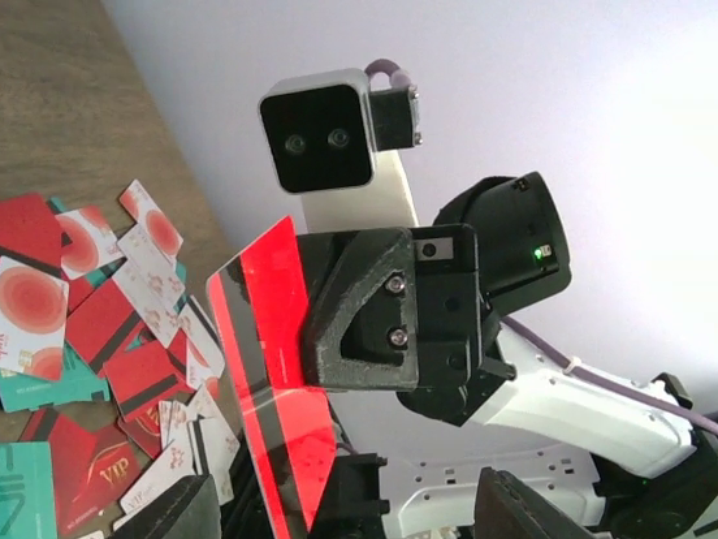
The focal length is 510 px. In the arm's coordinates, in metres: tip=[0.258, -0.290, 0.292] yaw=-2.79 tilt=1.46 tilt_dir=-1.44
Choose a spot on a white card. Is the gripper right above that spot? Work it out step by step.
White card: at (29, 311)
Going straight down, the gripper lands: left of the picture
Offset right in the picture ≈ 0.023 m
Offset up in the picture ≈ 0.238 m
Picture right, in the arm's axes = (cos(yaw), sin(yaw)) = (cos(-2.79), sin(-2.79)) = (-0.939, -0.344)
Picture up, in the arm's axes = (-sin(yaw), cos(yaw)) = (0.344, -0.939)
Move = offset right × picture right + offset up × picture up = 0.023 × (-0.939, -0.344) + 0.238 × (0.344, -0.939) = (0.060, -0.231) m
Goal = tip + move = (0.258, -0.290) + (0.060, -0.231) = (0.318, -0.521) m
Length of the move = √(0.060² + (-0.231)²) = 0.239 m
Lined up (within 0.02 m)? 0.239 ≥ 0.02, so no
